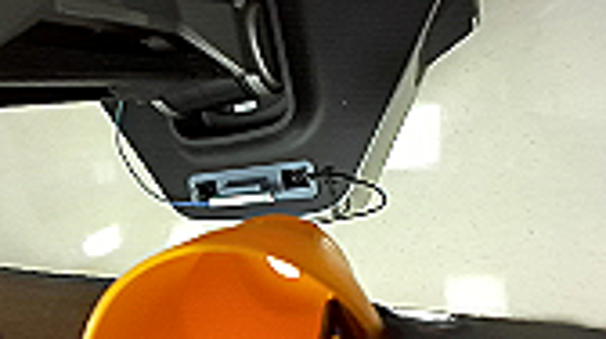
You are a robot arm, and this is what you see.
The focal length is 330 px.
- Which of point (185, 156) and the orange bowl at (236, 283) is at the front, depth-wise?
- The orange bowl at (236, 283)
- Which is nearer in depth, point (586, 207) or point (239, 156)?
- Point (239, 156)
- Out of point (174, 189) and point (578, 268), which is closer in?
- Point (174, 189)
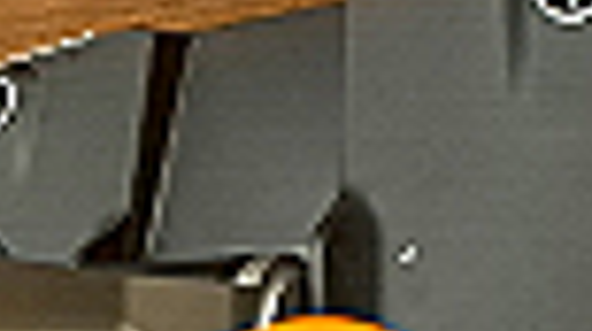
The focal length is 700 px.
- Which of point (172, 142) and point (511, 134) is at the front, depth-wise?
- Point (511, 134)
- Which is nearer in depth, point (172, 119) or point (357, 304)?
- Point (357, 304)
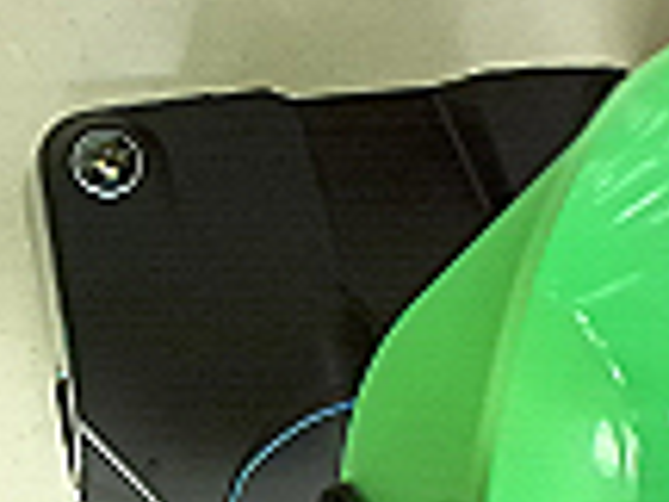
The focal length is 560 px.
- Which of point (368, 83) and the large translucent lime-green plastic bowl at (616, 331) is at the front, depth-wise?
- The large translucent lime-green plastic bowl at (616, 331)
- Which is nearer in depth, point (616, 356) or point (244, 232)?
- Point (616, 356)
